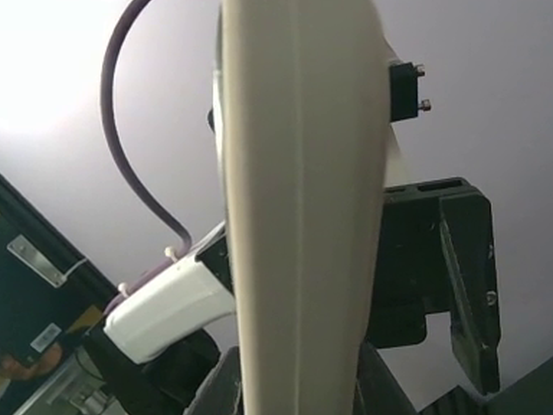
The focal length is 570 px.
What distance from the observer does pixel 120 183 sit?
32.18 inches

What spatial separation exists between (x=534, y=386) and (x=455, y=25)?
464mm

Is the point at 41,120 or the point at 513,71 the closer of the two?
the point at 513,71

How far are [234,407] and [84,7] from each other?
2.512 ft

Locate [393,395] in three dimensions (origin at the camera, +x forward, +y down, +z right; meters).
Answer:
(0.076, 0.025, 0.016)

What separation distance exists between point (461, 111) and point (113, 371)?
0.507 metres

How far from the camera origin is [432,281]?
255 millimetres

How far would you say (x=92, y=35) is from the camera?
75.1 cm

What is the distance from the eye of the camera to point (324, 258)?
0.194 feet

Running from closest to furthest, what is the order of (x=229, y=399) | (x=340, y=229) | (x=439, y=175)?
1. (x=340, y=229)
2. (x=229, y=399)
3. (x=439, y=175)

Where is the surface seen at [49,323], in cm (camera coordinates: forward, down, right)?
(92.5, 18.7, -36.8)

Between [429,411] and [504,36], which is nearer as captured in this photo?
[504,36]

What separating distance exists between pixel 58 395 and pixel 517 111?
0.858m

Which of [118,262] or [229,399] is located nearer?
[229,399]

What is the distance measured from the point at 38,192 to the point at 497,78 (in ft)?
2.186

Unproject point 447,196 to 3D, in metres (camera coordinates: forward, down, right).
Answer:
(0.235, -0.005, 0.071)

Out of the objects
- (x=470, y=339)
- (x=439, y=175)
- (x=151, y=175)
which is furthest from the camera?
(x=151, y=175)

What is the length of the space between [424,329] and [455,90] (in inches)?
20.26

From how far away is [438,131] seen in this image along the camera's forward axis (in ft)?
2.377

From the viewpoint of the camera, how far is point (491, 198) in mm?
741

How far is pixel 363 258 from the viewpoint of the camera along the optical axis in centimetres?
6.2

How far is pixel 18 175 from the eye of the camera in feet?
2.766

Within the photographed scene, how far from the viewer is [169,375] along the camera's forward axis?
530mm
